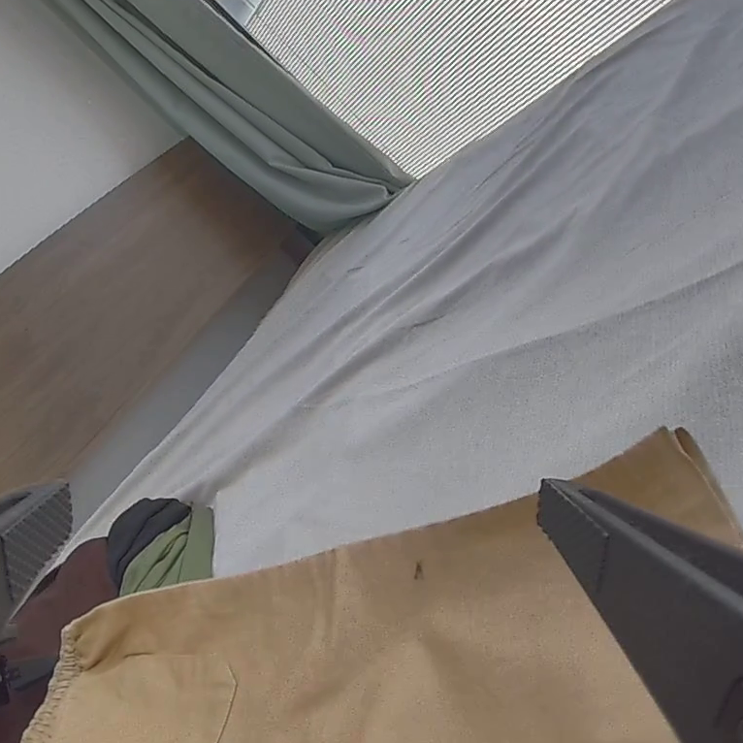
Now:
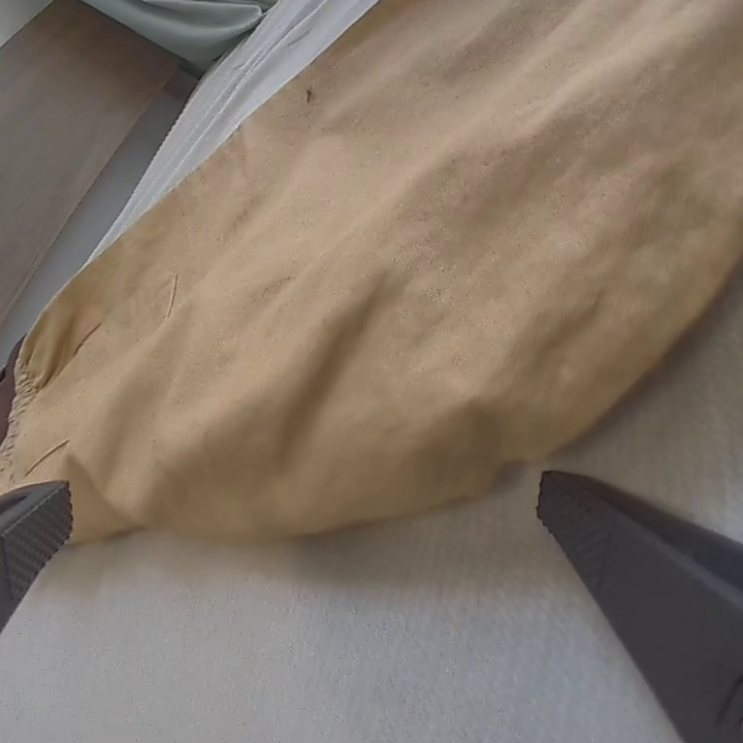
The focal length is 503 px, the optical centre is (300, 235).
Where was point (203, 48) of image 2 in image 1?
[321, 221]
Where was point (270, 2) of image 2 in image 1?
[396, 185]
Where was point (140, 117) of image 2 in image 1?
[247, 279]
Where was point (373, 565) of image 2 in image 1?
out of view
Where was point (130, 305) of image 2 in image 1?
[185, 666]
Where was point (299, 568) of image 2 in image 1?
out of view
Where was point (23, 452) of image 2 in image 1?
out of view
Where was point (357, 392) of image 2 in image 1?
out of view
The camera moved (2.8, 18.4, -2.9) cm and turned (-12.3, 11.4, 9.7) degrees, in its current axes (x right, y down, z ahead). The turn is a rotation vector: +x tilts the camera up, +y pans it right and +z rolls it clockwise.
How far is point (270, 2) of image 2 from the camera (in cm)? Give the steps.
In image 1: (396, 185)
Lens distortion: too large to triangulate
Estimated depth: about 118.7 cm
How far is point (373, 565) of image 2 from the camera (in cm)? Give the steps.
In image 1: out of view, so can't triangulate
Estimated depth: about 9.8 cm
